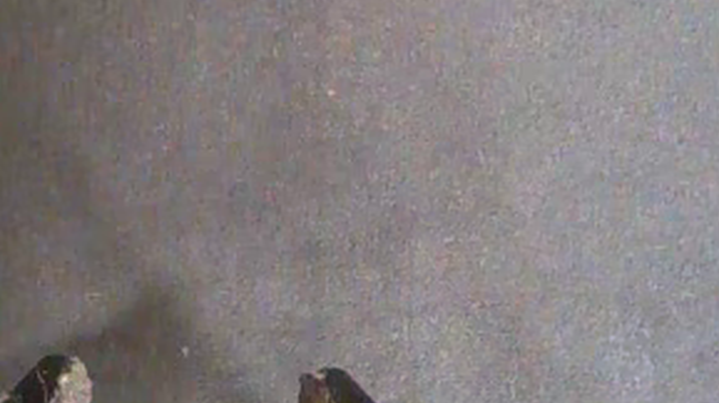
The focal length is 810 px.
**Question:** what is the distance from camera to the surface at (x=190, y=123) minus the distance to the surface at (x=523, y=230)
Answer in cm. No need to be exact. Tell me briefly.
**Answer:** Close to -3 cm.

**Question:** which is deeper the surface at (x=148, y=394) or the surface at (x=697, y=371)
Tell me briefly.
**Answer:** The surface at (x=697, y=371), it's more distant.

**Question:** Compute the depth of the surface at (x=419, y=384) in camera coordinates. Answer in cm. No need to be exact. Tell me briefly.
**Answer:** 16 cm from the camera.

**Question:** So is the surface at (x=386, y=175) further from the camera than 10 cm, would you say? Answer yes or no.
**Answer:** Yes

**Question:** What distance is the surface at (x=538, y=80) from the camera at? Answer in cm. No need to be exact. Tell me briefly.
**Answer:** Somewhere near 17 cm.

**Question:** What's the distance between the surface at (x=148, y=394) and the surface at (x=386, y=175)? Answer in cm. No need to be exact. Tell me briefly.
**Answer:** 6 cm

